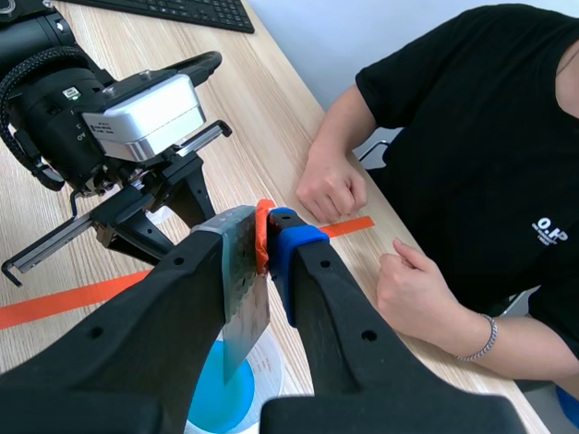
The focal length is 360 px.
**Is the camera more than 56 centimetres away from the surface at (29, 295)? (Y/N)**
N

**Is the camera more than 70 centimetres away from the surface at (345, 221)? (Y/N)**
N

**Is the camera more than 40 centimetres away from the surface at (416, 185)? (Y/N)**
Y

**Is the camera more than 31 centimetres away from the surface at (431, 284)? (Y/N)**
Y

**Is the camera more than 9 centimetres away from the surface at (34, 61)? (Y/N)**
Y

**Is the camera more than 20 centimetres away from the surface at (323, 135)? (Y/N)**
Y

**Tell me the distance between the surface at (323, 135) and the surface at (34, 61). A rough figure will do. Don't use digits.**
Forty-three centimetres

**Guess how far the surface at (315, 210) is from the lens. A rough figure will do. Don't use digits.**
Fifty-two centimetres

